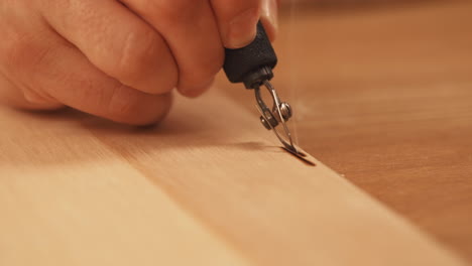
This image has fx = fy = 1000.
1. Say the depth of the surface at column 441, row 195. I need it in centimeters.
28.0
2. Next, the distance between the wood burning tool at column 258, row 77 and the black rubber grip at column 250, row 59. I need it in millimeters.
7
